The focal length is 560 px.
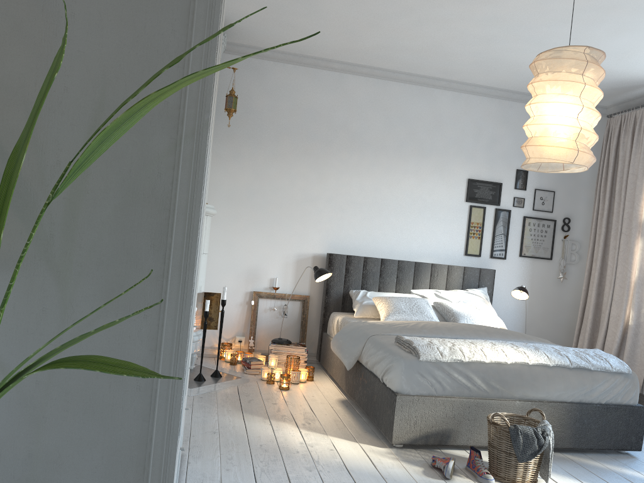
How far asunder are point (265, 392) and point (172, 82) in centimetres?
308

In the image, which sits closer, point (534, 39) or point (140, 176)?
point (140, 176)

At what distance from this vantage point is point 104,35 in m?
1.33

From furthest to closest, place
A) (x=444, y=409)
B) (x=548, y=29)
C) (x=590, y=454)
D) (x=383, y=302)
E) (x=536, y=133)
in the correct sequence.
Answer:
1. (x=383, y=302)
2. (x=548, y=29)
3. (x=590, y=454)
4. (x=444, y=409)
5. (x=536, y=133)

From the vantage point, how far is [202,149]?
1.38 metres

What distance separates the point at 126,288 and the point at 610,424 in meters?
3.20

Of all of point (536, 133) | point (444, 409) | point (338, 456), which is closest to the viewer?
point (536, 133)

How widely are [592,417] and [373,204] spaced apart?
2.71m

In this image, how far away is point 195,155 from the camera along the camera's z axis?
138 cm

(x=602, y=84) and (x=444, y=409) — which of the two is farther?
(x=602, y=84)

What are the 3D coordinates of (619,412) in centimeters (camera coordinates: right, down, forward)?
(183, 99, 343)

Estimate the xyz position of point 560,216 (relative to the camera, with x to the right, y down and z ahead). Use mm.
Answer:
(2458, -362, 5757)

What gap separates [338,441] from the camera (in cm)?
321

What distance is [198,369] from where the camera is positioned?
4546 mm

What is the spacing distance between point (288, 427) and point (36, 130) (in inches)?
97.8

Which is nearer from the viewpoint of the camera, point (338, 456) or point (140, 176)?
point (140, 176)

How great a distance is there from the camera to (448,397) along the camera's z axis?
3207mm

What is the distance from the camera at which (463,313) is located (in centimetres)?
471

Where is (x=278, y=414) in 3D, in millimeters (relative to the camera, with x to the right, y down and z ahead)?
(-282, 1047, 3594)

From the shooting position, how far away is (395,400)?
315cm

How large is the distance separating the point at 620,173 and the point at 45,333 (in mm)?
5311

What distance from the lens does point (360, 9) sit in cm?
398

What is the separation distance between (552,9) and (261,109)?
254 cm
